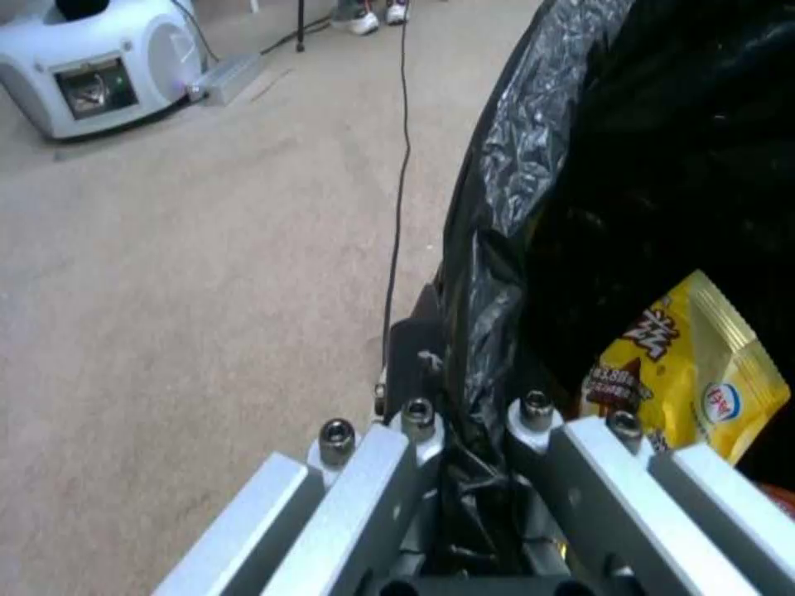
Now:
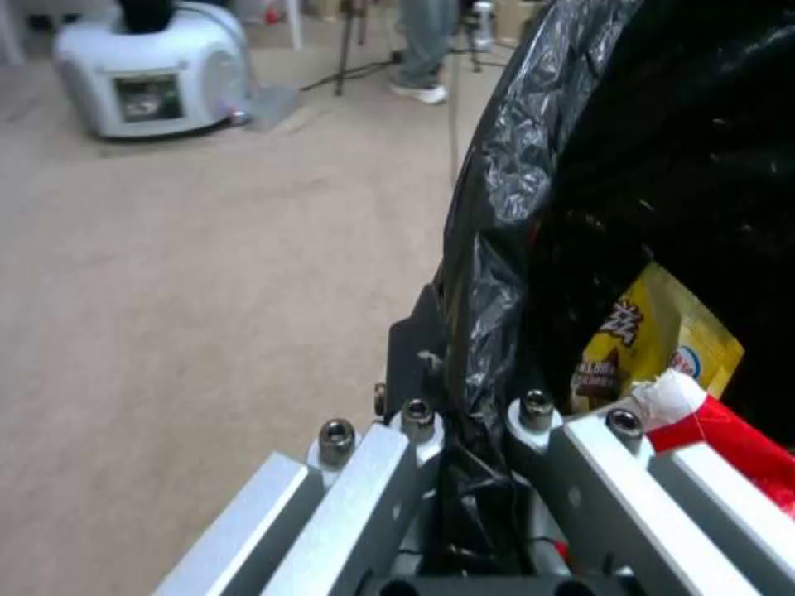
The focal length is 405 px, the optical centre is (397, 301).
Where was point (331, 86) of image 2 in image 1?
[292, 43]
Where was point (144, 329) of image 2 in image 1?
[109, 328]
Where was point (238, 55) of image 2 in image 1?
[187, 24]
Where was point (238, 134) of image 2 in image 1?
[197, 111]
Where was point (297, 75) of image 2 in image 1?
[256, 39]
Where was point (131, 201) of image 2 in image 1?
[90, 200]
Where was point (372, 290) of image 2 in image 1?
[344, 244]
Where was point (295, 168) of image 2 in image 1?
[258, 134]
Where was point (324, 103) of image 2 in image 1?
[286, 63]
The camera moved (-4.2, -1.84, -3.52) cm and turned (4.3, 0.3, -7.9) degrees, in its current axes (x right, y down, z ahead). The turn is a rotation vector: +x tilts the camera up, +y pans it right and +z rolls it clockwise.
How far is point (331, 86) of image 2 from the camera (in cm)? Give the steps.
Same point in image 1: (292, 43)
Lens distortion: small, but non-square pixels can throw off triangulation
Depth by eye: about 152.0 cm
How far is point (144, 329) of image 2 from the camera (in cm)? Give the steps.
Same point in image 1: (109, 328)
Lens distortion: small
Corrected for the turn = (109, 328) rotated by (-4.3, -0.3, 7.9) degrees = (102, 318)
Parallax in x = 102 - 144 = -42 px
Pixels from centre = 102 - 397 = -295 px
Depth = (focal length * move right - pixels from centre * move ahead) / parallax = (405 * (-4.2) - (-295) * (-3.52)) / (-42) = (-1701 - 1038.4) / (-42) = -2739.4 / (-42) = 65.2 cm
